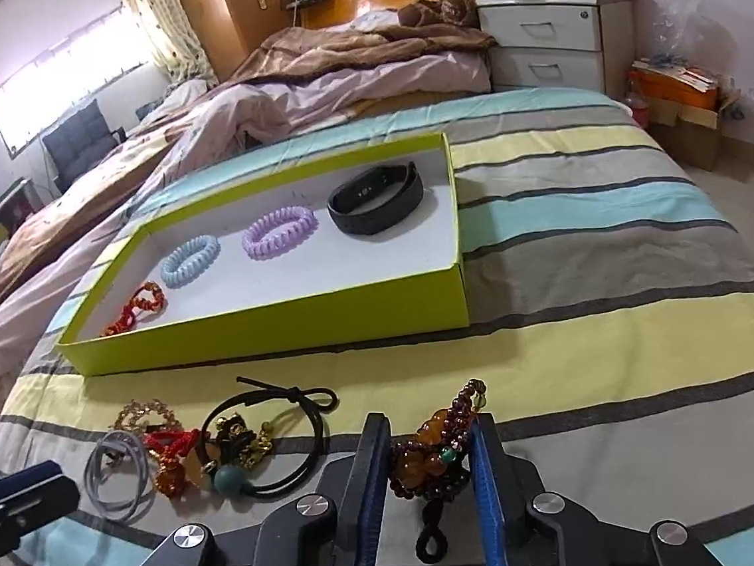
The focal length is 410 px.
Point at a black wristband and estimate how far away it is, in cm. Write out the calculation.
Position in the image: (363, 188)
Edges: (333, 221), (420, 177)
Span in the image = sqrt((420 - 333)^2 + (221 - 177)^2) = 97 px
Actual span: about 6.0 cm
Distance from the camera = focal length * actual span / span in the image = 410 * 6.0 / 97 = 25.4 cm
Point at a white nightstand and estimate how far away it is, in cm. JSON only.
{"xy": [570, 41], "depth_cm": 90.9}
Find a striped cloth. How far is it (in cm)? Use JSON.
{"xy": [640, 359], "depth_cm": 14.6}
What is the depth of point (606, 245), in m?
0.19
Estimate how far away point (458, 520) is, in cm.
12.2
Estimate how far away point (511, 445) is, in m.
0.14
